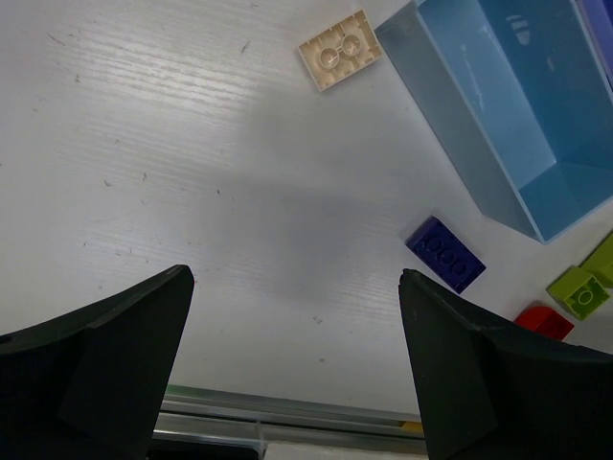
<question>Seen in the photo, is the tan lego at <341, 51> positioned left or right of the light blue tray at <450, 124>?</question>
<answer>Left.</answer>
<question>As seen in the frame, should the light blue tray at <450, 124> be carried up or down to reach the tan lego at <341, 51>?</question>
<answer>Up.</answer>
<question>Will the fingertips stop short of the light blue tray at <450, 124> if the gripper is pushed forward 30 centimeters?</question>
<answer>No.</answer>
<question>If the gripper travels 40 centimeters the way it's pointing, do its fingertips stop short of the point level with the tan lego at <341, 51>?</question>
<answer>No.</answer>
